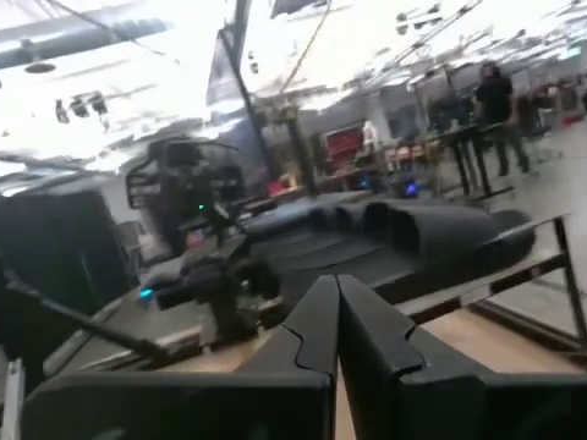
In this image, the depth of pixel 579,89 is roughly 5.470 metres.
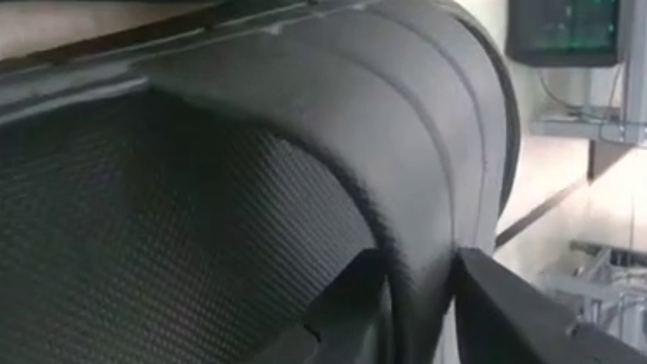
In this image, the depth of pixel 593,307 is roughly 3.156 metres.
